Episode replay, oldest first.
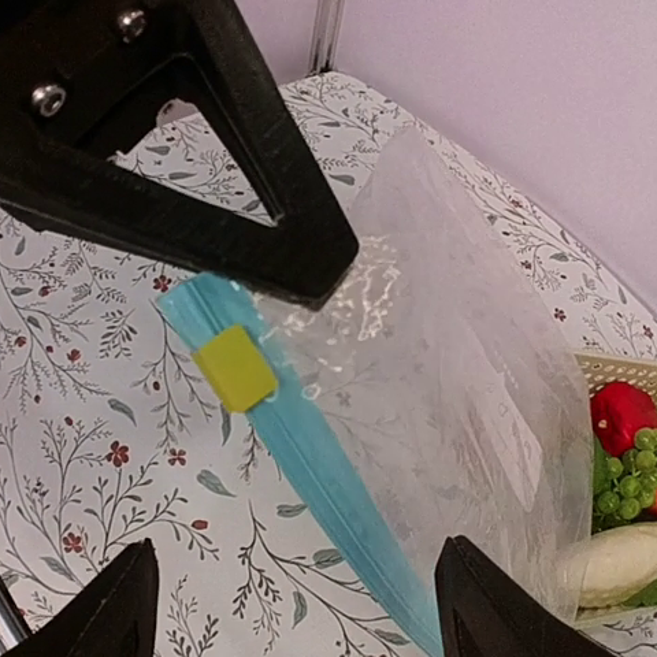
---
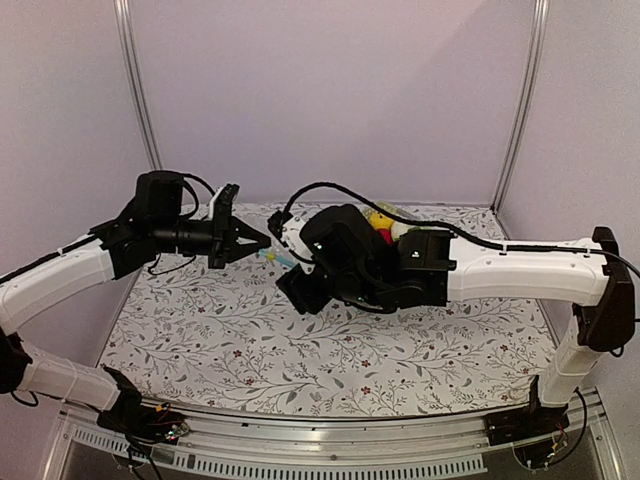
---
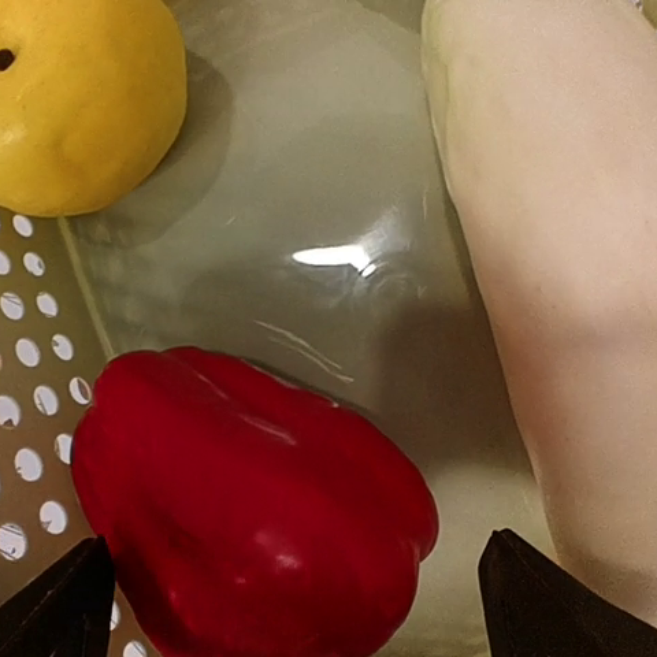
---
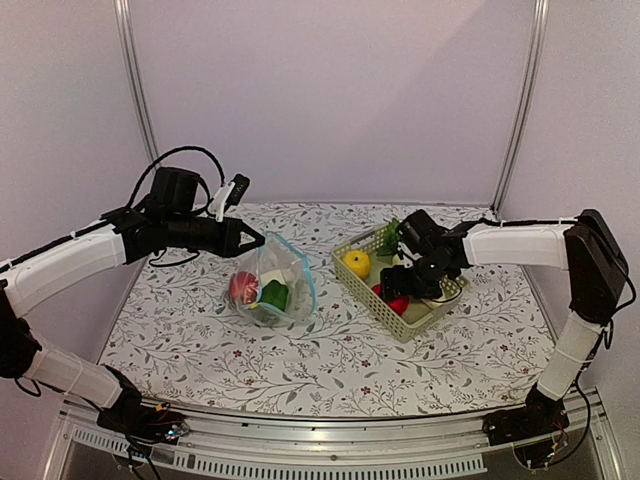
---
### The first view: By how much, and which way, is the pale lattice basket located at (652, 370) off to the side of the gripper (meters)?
0.325 metres to the right

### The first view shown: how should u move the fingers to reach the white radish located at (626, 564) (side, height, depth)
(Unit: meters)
0.244 metres to the right, 0.177 metres down and 0.088 metres forward

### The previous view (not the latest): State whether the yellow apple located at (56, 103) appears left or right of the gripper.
left

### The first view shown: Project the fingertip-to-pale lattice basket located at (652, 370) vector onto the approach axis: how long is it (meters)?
roughly 0.220 metres

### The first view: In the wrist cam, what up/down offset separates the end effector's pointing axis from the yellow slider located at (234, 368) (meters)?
0.044 metres up

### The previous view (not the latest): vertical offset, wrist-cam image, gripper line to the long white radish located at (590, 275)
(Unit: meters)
0.064 metres up

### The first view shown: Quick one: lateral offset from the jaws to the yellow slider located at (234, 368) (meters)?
0.012 metres to the left

